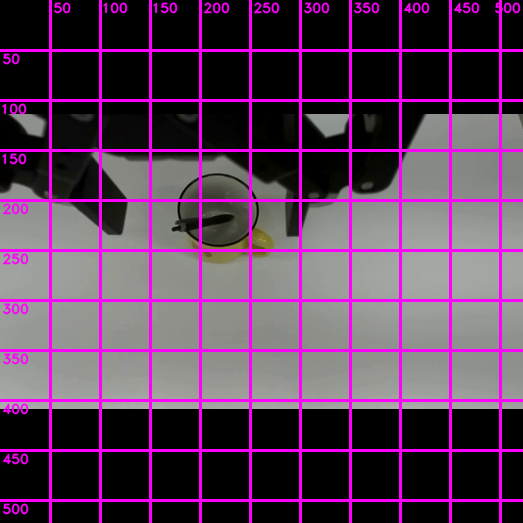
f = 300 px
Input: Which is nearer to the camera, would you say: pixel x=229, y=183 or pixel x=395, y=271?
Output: pixel x=229, y=183
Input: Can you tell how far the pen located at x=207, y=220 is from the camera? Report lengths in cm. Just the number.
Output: 37.1
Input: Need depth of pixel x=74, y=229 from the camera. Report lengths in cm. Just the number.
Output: 41.2
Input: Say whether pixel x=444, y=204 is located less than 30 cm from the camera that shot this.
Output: no
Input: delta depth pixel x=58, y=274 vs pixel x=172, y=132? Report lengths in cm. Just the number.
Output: 30.4
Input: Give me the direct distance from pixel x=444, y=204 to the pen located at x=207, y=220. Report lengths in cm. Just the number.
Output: 40.1
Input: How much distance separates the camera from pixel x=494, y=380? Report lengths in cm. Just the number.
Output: 41.4
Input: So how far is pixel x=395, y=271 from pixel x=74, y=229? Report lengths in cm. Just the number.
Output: 46.3
